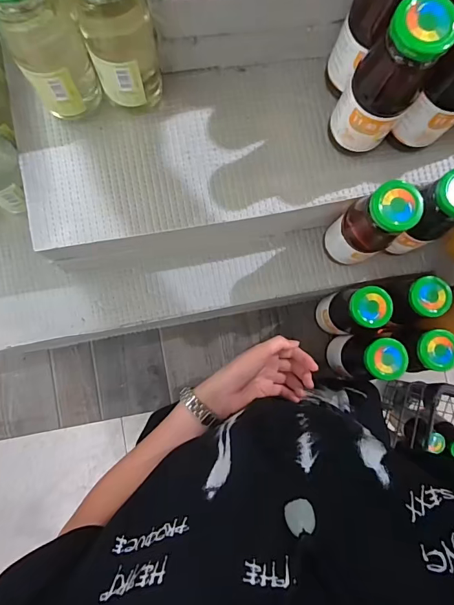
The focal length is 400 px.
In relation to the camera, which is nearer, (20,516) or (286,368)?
(286,368)

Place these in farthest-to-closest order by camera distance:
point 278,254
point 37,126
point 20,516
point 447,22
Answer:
point 20,516 > point 278,254 > point 37,126 > point 447,22

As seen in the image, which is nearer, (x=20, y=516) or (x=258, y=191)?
(x=258, y=191)

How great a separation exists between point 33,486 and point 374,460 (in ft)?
4.709

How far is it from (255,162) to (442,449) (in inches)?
29.34

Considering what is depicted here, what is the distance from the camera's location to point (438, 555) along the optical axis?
0.220 m

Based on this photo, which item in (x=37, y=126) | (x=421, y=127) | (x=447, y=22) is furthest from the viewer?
(x=37, y=126)

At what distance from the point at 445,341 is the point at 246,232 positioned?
0.278 m

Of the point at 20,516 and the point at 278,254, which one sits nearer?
the point at 278,254

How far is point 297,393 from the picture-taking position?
0.494 meters

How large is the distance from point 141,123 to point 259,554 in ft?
1.397

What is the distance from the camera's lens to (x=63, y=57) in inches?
14.38

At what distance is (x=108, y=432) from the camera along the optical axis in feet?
4.747

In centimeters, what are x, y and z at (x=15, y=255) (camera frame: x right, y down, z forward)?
(-27.6, -6.2, 52.4)

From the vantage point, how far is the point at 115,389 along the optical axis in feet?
1.985

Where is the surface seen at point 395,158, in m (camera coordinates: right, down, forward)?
(0.192, -0.164, 0.456)

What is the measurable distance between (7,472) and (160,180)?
4.541ft

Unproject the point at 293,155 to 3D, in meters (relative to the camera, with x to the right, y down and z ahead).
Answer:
(0.076, -0.166, 0.453)

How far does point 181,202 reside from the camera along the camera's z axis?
0.445m

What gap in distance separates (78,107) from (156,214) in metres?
0.130

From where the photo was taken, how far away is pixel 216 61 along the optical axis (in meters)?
0.444

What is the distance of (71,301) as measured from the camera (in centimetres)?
52.0

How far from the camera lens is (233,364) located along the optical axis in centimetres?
46.4
